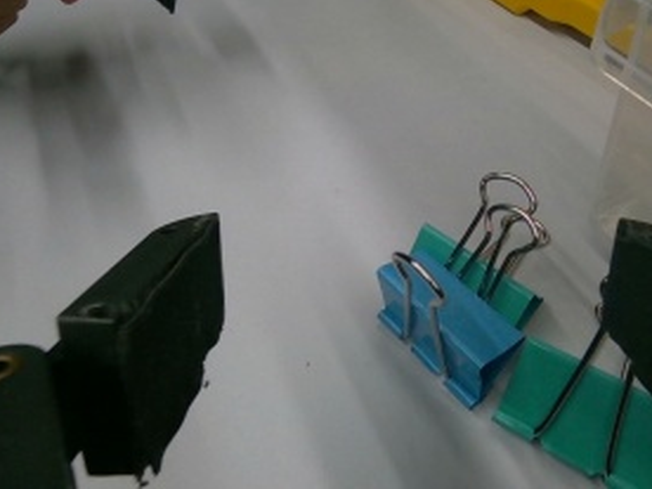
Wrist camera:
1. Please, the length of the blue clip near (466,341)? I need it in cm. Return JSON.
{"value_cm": 4.3}
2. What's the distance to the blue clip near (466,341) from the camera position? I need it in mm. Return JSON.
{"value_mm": 138}
